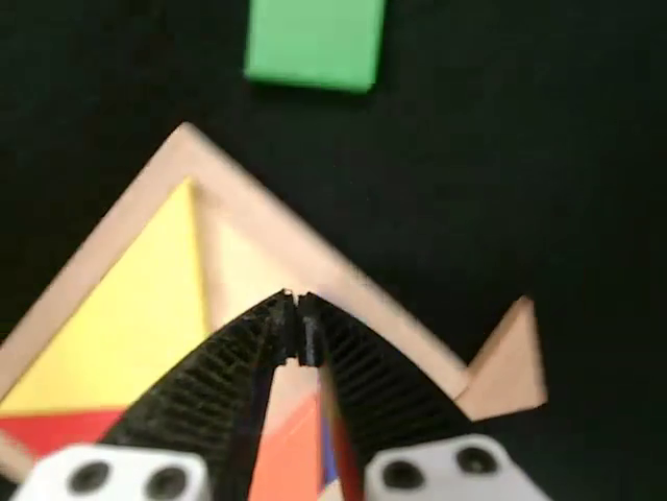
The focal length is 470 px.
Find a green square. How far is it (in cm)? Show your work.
Position in the image: (313, 41)
Edge pixels: (247, 35), (380, 48)
Span in the image = sqrt((380 - 247)**2 + (48 - 35)**2) = 134 px
Actual span ~ 3.8 cm
Depth = focal length * actual span / span in the image = 470 * 3.8 / 134 = 13.3 cm
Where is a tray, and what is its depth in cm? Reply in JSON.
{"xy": [99, 252], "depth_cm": 14.3}
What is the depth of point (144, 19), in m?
0.133
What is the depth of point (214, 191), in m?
0.144
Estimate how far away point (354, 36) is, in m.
0.134
